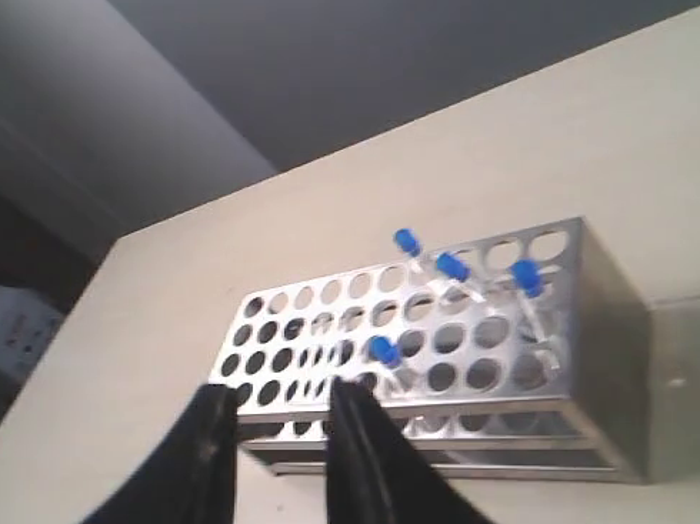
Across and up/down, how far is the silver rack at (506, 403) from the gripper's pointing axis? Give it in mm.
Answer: 107 millimetres to the right / 115 millimetres down
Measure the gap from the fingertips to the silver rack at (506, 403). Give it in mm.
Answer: 242 millimetres
